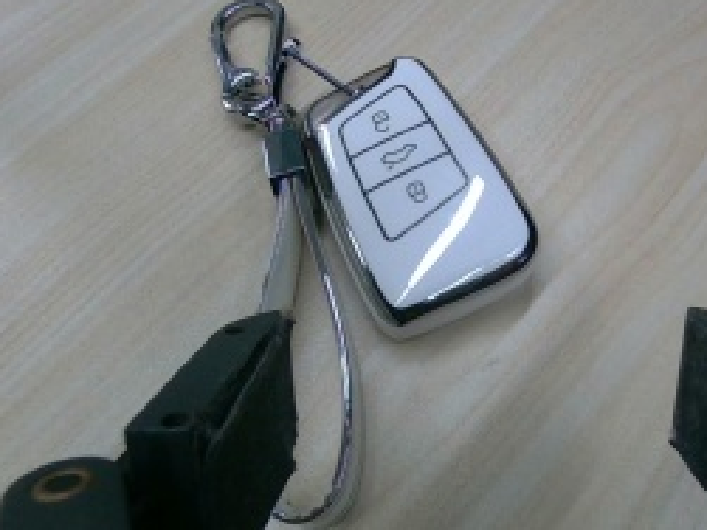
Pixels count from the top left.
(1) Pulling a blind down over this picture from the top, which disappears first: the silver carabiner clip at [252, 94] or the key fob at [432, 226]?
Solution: the silver carabiner clip
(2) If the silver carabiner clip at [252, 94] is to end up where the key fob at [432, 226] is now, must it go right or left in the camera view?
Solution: right
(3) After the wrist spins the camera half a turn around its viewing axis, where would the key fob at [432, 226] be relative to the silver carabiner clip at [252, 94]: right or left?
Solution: left
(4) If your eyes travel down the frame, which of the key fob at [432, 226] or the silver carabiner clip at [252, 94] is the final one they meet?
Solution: the key fob
